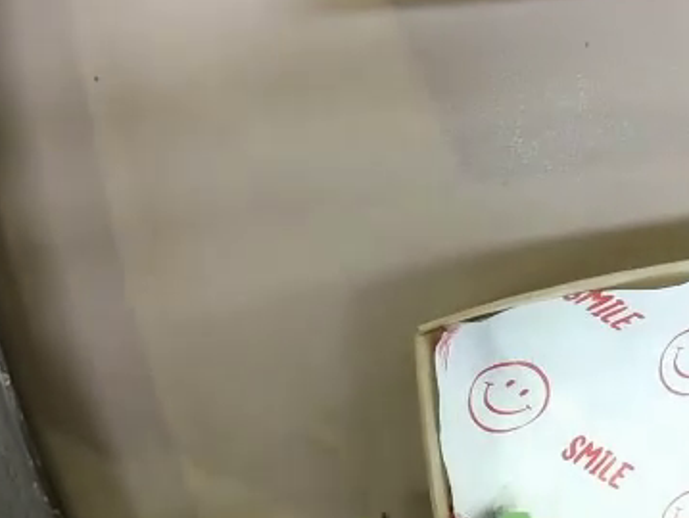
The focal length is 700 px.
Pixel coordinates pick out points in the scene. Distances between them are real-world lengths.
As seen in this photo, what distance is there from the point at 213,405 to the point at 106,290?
0.118 feet

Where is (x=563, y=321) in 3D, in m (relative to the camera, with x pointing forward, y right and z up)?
(0.141, 0.046, -0.013)

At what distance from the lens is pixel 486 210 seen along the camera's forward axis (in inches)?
5.63

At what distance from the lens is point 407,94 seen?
14.0 cm

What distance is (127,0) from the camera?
0.14 m

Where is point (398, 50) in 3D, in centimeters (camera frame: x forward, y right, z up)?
(13.8, 1.0, 4.3)

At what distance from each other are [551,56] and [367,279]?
6.1 centimetres

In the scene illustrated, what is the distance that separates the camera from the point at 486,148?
141 millimetres

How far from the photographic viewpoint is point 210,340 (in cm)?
15.3

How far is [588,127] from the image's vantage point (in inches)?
5.44

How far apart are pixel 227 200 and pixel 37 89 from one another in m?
0.05

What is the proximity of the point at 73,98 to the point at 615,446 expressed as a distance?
0.15 metres

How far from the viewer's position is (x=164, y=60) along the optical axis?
14.2cm

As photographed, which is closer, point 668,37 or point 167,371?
point 668,37

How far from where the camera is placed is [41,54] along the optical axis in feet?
0.47

